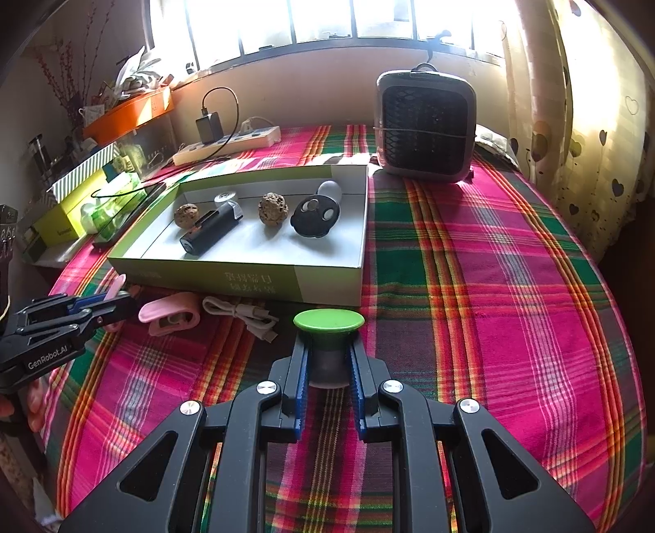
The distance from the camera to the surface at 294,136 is 18.1 inches.
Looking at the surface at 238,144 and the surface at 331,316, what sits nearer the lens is the surface at 331,316.
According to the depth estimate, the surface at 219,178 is 10.4 inches from the camera.
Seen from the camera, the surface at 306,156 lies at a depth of 14.1 inches.
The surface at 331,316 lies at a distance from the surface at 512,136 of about 20.8 inches.
